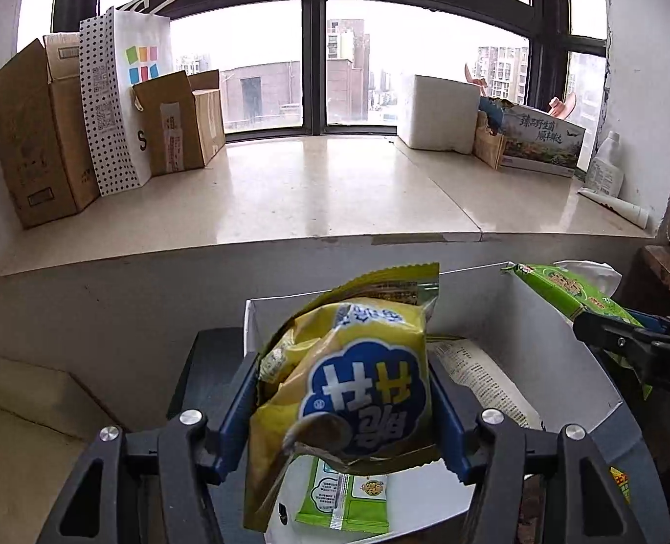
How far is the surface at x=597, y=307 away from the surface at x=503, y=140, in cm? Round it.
53
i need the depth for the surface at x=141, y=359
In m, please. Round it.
0.41
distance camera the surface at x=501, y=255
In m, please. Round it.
0.36
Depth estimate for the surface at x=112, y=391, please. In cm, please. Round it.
47
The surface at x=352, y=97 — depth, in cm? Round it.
74
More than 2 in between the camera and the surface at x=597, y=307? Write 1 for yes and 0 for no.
1
